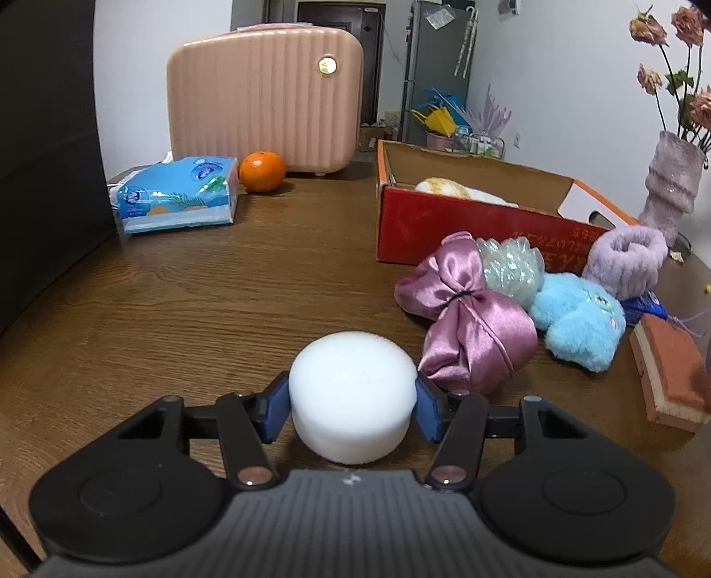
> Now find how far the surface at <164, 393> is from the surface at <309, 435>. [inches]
approximately 3.9 in
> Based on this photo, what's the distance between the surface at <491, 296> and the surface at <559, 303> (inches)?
approximately 3.1 in
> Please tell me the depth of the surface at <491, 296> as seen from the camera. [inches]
approximately 6.9 in
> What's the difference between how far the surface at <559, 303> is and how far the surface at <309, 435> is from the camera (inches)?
approximately 3.3 in
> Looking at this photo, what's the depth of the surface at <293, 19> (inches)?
approximately 123.1 in
